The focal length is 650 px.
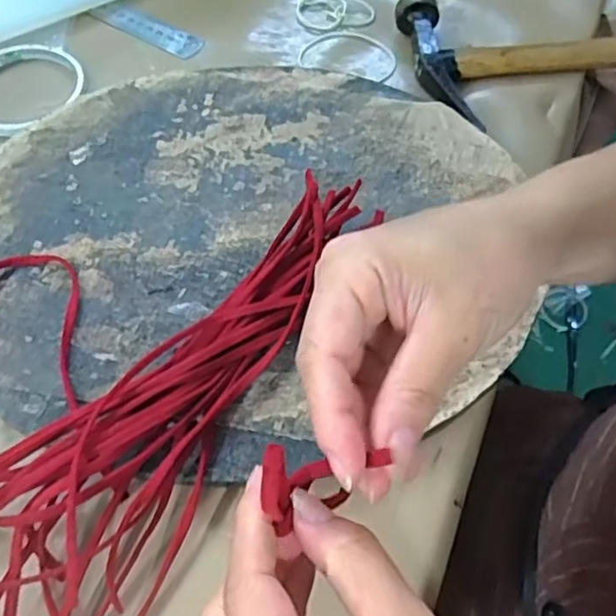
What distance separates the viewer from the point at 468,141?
1.390 feet

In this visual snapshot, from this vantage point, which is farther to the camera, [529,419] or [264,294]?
[529,419]

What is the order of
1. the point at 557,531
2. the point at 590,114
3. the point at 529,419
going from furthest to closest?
the point at 590,114 > the point at 529,419 > the point at 557,531

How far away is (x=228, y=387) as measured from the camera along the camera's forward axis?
337 millimetres

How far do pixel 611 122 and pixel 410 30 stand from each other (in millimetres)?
196

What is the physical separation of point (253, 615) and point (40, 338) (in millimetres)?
220

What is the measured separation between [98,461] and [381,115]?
281mm

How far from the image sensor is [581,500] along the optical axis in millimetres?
349

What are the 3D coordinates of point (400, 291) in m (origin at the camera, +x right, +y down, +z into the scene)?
(0.032, -0.006, 0.226)

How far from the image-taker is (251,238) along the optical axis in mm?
391

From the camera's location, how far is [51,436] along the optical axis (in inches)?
12.68

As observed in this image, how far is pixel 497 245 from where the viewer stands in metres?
0.231

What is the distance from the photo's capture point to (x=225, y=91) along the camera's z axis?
0.449 metres

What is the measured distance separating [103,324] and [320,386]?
194 mm

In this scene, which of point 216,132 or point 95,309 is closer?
point 95,309

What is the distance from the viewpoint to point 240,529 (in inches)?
8.51

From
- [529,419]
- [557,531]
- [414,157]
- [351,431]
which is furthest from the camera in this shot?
[529,419]

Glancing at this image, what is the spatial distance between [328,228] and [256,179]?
72 millimetres

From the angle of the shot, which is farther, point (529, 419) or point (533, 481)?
point (529, 419)

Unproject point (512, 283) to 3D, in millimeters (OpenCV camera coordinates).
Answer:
(74, -9, 231)

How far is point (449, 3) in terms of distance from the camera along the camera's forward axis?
1.730 ft

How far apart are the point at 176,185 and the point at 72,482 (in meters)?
0.189

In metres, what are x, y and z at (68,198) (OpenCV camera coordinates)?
(-0.149, -0.069, 0.404)
